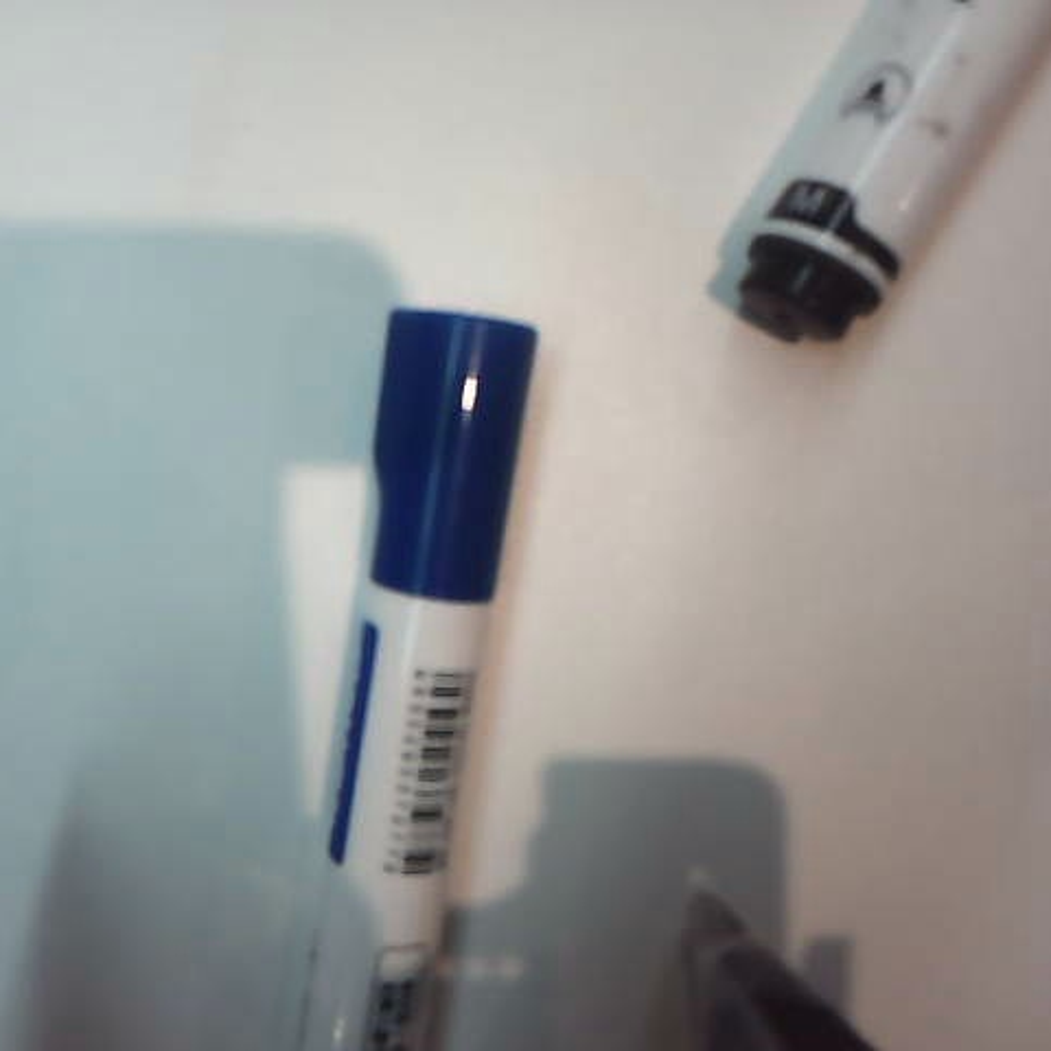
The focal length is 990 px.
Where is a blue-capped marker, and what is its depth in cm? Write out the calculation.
Pixel: (456, 382)
Edges: (356, 678), (471, 693)
Span in pixels = √((471 - 356)² + (693 - 678)²) = 116 px
Actual span ≈ 1.3 cm
Depth = focal length × actual span / span in pixels = 990 × 1.3 / 116 = 11.1 cm
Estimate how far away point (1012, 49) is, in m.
0.106
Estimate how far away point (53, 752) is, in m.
0.126
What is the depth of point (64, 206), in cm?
11.7
